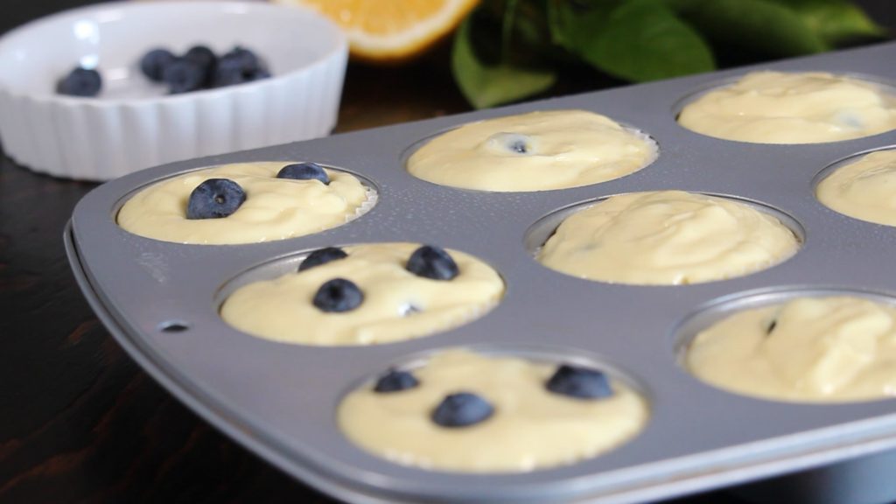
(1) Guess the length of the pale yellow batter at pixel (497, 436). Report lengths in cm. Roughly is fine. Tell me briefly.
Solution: The length of the pale yellow batter at pixel (497, 436) is about 7 centimeters.
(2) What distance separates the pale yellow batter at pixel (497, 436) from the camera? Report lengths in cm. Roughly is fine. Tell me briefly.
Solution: Along the camera's viewing axis, the pale yellow batter at pixel (497, 436) is 42 centimeters out.
